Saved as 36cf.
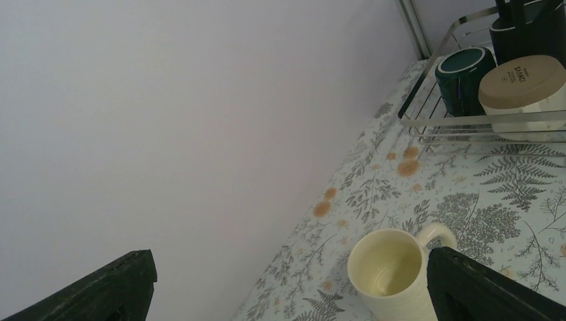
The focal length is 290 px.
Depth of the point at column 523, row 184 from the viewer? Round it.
39 centimeters
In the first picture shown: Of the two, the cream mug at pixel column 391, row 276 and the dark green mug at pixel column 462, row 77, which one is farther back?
The dark green mug
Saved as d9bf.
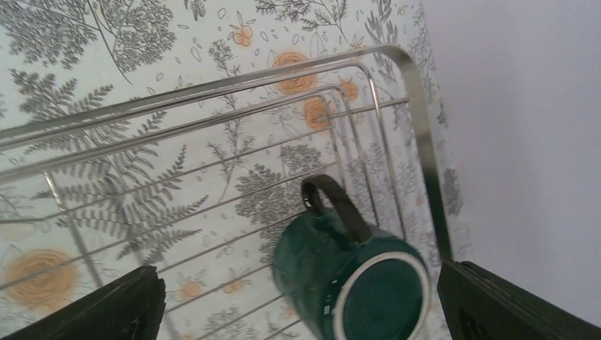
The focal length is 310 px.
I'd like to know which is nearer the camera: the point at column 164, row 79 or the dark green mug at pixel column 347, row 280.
The dark green mug at pixel column 347, row 280
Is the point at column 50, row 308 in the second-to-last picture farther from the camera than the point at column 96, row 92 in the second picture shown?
No
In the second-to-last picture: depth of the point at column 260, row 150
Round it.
53 centimeters
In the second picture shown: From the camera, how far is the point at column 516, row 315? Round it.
7 centimeters
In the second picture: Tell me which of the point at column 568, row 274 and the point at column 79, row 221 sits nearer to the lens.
The point at column 79, row 221
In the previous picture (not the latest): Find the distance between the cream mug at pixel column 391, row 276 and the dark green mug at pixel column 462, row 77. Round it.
32 centimeters
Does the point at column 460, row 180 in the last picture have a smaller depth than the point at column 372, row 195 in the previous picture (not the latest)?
Yes
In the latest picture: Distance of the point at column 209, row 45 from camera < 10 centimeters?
No
